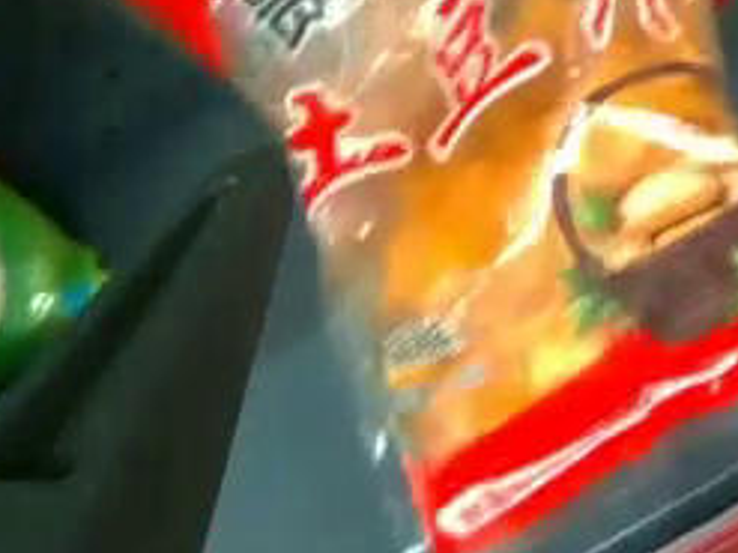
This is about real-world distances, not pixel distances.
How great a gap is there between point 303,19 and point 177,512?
23.1 cm

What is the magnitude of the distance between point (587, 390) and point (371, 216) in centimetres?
8.2

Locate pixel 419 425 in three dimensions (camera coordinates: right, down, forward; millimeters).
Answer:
(16, 45, 301)

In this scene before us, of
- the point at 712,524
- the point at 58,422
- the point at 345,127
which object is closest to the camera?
the point at 58,422

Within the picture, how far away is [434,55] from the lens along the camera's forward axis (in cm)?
28.7

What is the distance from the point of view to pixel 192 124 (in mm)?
481

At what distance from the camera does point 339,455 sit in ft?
1.160

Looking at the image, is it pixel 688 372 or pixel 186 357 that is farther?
pixel 688 372

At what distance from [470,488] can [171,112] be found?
26.1cm

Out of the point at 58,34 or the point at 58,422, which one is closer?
the point at 58,422

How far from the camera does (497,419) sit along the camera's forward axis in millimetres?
283

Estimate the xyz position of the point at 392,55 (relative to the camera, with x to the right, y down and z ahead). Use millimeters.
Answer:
(8, -66, 299)

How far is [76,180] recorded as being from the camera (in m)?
0.503

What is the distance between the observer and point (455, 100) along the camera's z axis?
27.9 centimetres

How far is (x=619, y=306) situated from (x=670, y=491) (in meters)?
0.058

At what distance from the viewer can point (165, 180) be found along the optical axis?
18.72 inches

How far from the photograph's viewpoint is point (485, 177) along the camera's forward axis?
0.895ft

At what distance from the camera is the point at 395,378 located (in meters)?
0.303

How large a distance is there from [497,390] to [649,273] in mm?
56

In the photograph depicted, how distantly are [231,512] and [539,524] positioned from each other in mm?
123

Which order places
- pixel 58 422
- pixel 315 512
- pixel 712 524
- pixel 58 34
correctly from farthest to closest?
1. pixel 58 34
2. pixel 315 512
3. pixel 712 524
4. pixel 58 422

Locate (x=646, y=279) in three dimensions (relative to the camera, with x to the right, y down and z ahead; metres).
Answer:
(0.073, 0.001, 0.254)

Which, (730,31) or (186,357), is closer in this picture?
(186,357)
